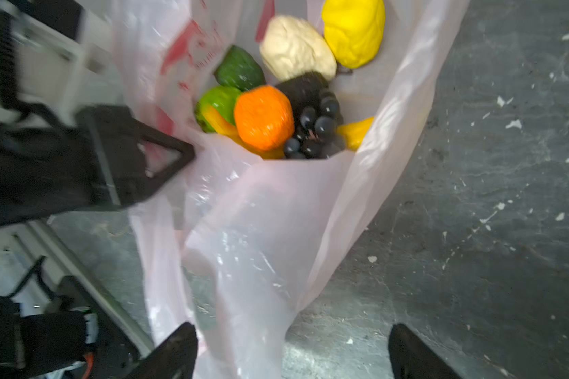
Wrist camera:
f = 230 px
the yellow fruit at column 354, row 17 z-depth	230 millimeters
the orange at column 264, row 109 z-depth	198 millimeters
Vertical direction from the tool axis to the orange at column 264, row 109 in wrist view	up
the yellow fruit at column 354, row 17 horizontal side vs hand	right
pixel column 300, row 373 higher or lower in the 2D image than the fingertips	lower
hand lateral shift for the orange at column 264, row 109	left: 24 millimeters
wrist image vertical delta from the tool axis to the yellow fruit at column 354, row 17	up: 141 millimeters
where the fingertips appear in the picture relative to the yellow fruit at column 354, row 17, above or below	below
